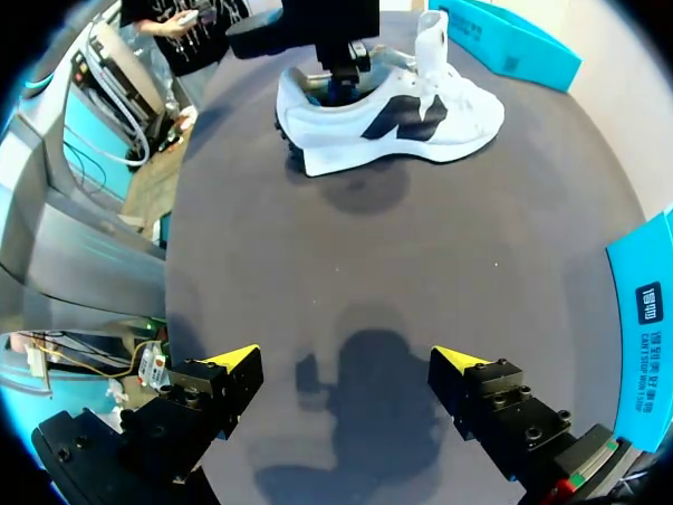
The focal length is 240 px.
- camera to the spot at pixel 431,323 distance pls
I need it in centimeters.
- 20.0 cm
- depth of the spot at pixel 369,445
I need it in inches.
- 6.7 in
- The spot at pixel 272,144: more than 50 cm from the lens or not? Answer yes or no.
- No
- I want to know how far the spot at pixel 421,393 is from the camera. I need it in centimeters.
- 18.0 cm
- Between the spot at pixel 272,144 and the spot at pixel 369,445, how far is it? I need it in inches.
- 15.1 in
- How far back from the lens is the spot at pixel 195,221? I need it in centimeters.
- 28.2 cm
